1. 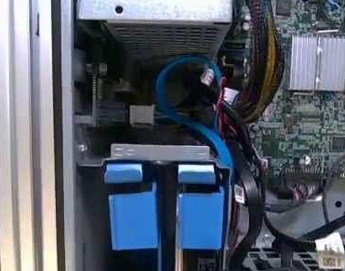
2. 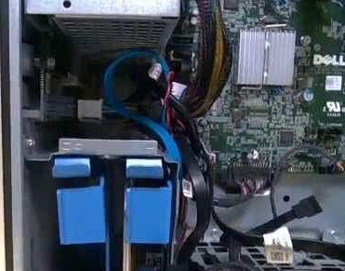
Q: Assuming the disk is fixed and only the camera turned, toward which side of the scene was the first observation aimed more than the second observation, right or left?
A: left
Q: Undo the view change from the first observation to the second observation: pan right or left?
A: left
